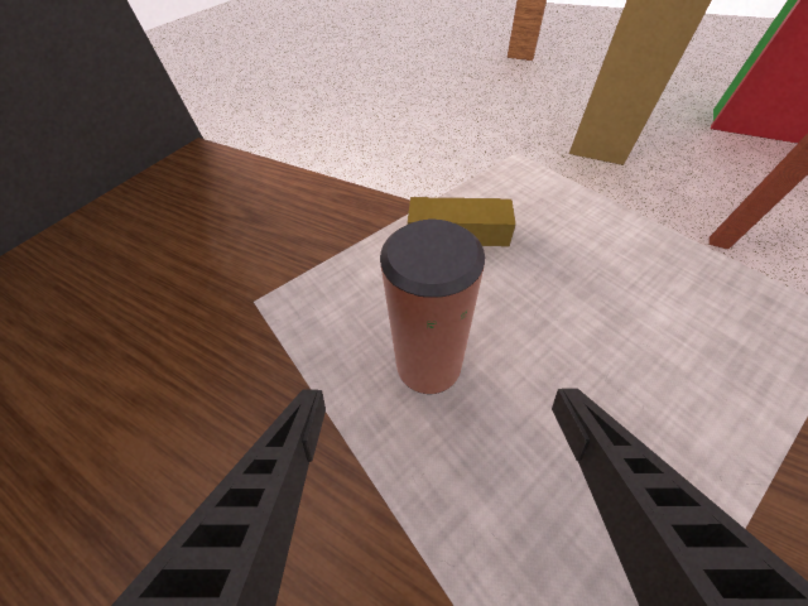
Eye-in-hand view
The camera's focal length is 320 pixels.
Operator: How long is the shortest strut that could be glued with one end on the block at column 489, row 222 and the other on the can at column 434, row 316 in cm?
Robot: 11.6 cm
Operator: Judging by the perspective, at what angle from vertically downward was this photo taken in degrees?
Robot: 36°
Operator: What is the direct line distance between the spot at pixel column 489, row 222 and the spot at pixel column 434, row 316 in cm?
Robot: 19.6 cm
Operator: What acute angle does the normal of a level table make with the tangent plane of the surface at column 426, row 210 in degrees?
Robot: 90°
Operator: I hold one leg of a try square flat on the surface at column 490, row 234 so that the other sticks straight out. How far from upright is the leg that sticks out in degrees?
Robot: 90°
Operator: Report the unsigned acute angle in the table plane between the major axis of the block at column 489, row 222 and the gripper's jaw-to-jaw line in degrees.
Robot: 5°
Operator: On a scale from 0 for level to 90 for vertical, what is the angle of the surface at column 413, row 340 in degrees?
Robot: 90°
